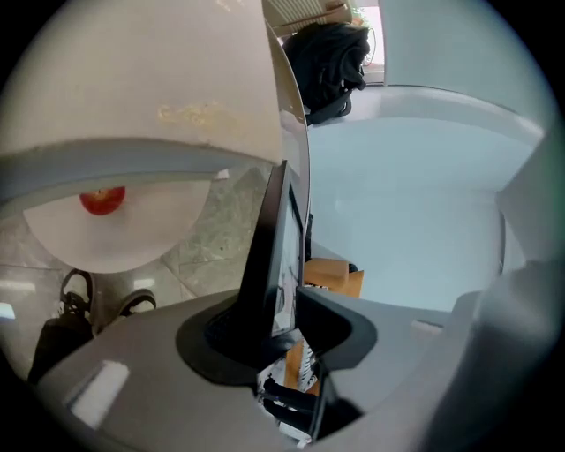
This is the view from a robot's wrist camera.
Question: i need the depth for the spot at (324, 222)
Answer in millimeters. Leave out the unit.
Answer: 1482

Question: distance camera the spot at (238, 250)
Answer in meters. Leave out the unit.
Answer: 0.672

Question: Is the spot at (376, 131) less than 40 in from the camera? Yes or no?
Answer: yes

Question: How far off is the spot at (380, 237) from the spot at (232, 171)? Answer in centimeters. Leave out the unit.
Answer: 143.5

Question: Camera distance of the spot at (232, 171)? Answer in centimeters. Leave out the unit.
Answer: 61.7

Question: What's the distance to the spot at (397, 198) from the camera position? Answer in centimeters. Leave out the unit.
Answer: 107.5

